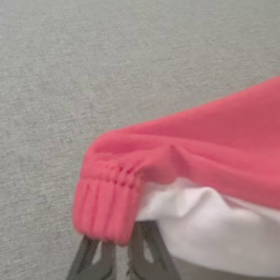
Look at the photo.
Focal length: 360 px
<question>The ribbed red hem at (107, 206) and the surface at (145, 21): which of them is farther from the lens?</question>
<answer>the surface at (145, 21)</answer>
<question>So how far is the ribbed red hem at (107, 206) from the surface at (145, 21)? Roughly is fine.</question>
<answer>24 cm</answer>
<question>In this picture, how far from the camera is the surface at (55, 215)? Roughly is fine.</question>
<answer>17 cm</answer>
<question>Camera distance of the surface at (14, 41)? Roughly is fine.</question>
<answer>26 cm</answer>
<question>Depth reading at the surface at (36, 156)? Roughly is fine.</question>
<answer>19 cm</answer>
